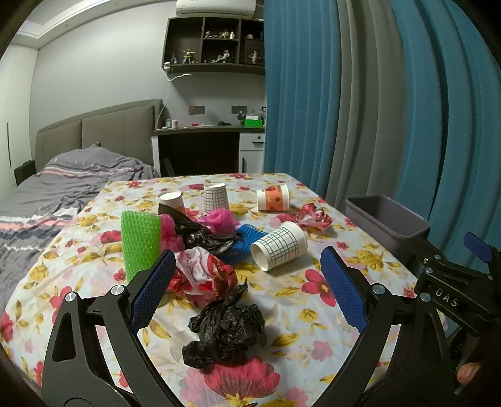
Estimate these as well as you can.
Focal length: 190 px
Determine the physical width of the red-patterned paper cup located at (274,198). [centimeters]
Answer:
Approximately 8.0 centimeters
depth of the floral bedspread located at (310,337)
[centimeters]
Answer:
Approximately 18.4 centimeters
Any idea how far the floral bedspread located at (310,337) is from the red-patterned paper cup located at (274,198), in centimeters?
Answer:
Approximately 34.0 centimeters
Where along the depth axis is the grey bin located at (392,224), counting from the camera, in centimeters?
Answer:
Approximately 51.5 centimeters
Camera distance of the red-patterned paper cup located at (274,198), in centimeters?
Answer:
Approximately 47.6 centimeters
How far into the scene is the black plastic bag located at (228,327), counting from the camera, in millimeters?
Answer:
Approximately 155 millimeters
